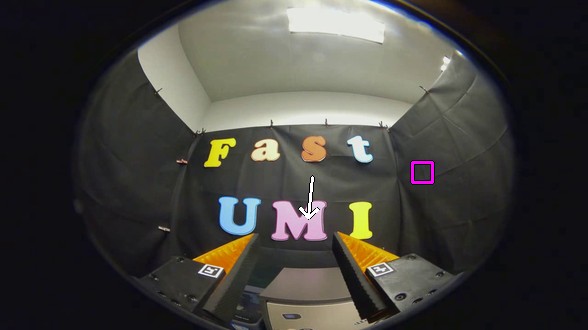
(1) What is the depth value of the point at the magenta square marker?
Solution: roughly 743 mm
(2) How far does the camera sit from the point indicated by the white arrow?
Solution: roughly 911 mm
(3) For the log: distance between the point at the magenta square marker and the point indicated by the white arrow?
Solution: roughly 838 mm
